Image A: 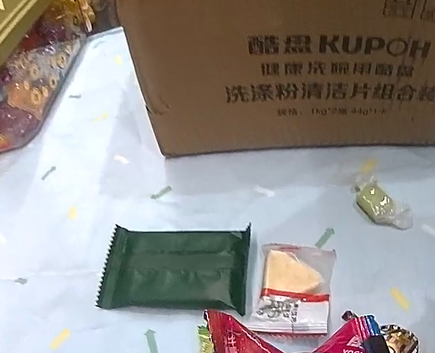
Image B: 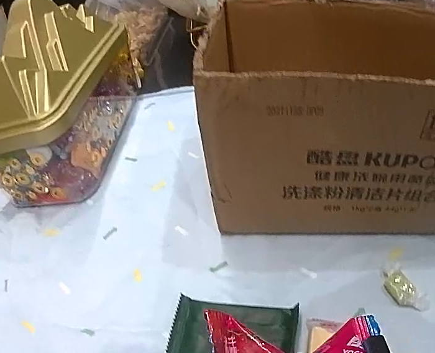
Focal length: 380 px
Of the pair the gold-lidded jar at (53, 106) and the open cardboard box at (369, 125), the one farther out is the gold-lidded jar.
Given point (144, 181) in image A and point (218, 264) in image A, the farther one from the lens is point (144, 181) in image A.
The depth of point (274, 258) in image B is 295 mm.
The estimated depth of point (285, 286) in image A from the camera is 197 mm.
